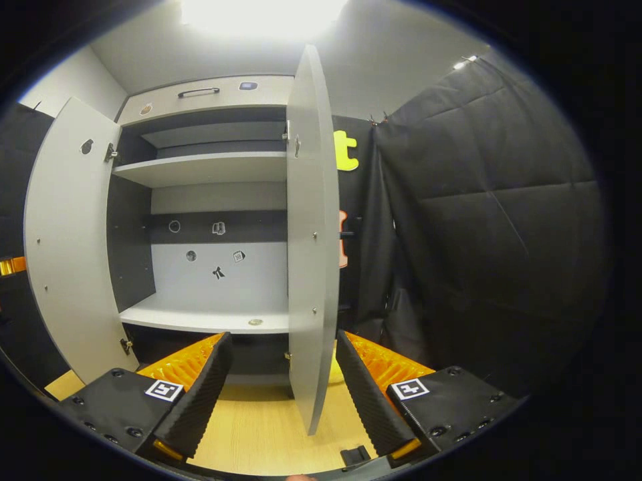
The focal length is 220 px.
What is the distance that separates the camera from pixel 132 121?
0.283 meters

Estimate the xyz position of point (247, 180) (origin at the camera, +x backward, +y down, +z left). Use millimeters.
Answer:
(-626, -221, 228)

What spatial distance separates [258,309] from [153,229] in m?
0.484

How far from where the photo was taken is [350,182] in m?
1.084

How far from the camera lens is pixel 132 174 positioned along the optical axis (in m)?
0.368

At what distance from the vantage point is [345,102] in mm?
1111

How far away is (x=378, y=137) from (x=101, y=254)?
136.9cm

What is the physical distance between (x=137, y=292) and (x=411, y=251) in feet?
3.605

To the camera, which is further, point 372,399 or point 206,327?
point 206,327

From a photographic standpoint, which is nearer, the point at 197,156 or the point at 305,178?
the point at 305,178

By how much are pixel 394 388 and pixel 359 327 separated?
112.8 centimetres

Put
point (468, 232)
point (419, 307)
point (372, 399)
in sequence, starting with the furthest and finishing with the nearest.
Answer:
1. point (419, 307)
2. point (468, 232)
3. point (372, 399)

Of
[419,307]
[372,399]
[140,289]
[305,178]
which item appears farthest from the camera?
[419,307]

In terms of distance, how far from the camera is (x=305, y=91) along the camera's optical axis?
23.0cm

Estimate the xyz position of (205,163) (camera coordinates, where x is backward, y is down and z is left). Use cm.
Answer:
(-42.0, -21.1, 26.2)

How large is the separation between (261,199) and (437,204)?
2.126 ft

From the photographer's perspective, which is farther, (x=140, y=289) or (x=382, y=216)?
(x=382, y=216)

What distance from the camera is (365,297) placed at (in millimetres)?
1089

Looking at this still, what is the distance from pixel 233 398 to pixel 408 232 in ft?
3.341

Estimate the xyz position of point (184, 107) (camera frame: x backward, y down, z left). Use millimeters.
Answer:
(-335, -365, 299)

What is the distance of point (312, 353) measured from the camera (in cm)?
23.8

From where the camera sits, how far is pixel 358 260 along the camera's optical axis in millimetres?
1087

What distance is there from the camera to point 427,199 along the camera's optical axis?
77.8 cm
